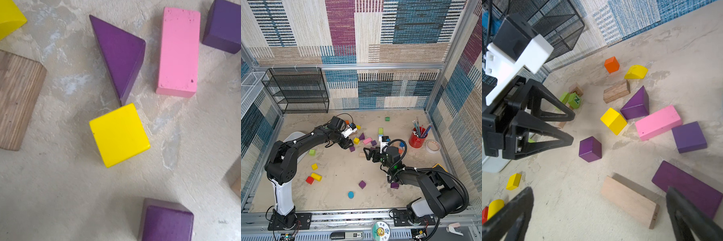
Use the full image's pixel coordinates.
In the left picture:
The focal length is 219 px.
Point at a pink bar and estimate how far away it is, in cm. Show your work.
Location: (178, 51)
Opposite edges: (160, 50), (198, 54)
Size in pixels = √((198 − 160)² + (54 − 50)²) = 38 px
Actual size ≈ 2.8 cm
Distance = focal length × actual size ÷ size in pixels = 219 × 2.8 ÷ 38 = 16.1 cm
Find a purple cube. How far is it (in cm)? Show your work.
Location: (165, 235)
Opposite edges: (139, 228), (191, 236)
Size in pixels = √((191 − 139)² + (236 − 228)²) = 53 px
Actual size ≈ 3.2 cm
Distance = focal length × actual size ÷ size in pixels = 219 × 3.2 ÷ 53 = 13.2 cm
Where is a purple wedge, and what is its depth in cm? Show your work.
Location: (120, 54)
Opposite edges: (105, 61), (145, 46)
Size in pixels = √((145 − 105)² + (61 − 46)²) = 43 px
Actual size ≈ 2.8 cm
Distance = focal length × actual size ÷ size in pixels = 219 × 2.8 ÷ 43 = 14.3 cm
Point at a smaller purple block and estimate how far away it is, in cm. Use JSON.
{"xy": [225, 24], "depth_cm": 16.7}
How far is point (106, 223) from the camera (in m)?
0.16
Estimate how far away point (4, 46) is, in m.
0.16
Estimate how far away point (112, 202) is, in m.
0.16
